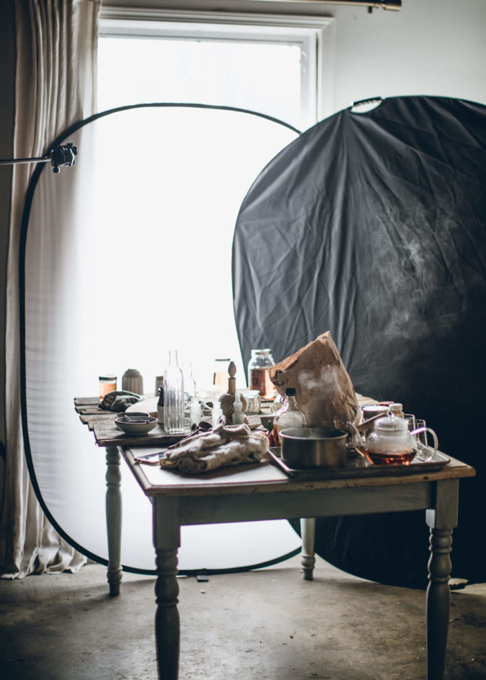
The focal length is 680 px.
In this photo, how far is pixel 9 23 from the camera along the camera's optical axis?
2685 millimetres

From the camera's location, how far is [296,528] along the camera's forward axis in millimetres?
2758

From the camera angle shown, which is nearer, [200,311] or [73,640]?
[73,640]

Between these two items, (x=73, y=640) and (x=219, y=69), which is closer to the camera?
(x=73, y=640)

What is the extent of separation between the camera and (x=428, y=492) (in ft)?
5.35

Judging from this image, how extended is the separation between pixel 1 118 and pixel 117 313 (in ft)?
3.02

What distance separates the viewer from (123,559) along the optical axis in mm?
2658

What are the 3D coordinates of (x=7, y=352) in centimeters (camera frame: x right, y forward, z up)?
(-93, 268, -5)

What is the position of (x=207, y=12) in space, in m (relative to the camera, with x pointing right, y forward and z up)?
(-0.15, 2.82, 1.37)

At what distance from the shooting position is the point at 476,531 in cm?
248

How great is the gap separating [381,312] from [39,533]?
1635 mm

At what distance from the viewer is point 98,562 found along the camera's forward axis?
104 inches

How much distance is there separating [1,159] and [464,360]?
2.00 m

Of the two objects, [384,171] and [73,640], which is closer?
[73,640]

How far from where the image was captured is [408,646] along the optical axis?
210 centimetres

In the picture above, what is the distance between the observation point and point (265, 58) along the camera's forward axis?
2.95 m

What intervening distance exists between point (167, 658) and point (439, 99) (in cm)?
214

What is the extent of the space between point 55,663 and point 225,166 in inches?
76.2

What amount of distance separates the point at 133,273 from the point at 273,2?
4.24 ft

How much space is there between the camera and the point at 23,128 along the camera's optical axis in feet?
8.73

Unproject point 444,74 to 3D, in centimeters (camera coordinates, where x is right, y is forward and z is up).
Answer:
(91, 304, 120)
